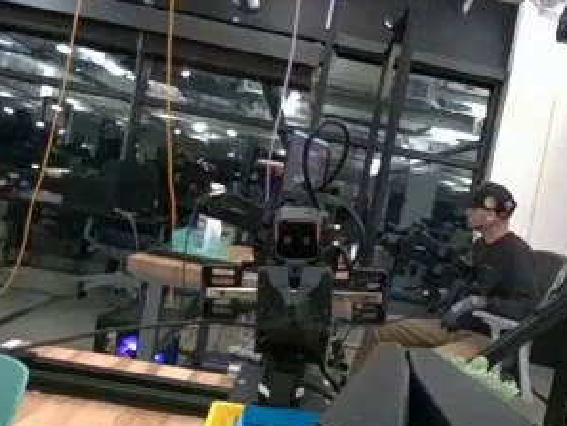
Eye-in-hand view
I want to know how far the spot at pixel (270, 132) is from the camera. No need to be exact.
515 cm
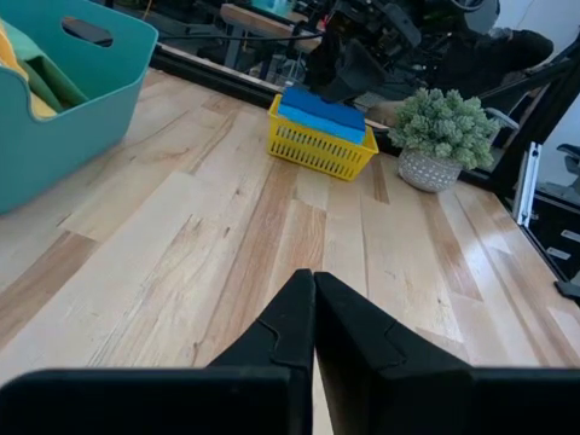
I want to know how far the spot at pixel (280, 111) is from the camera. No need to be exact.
57 cm
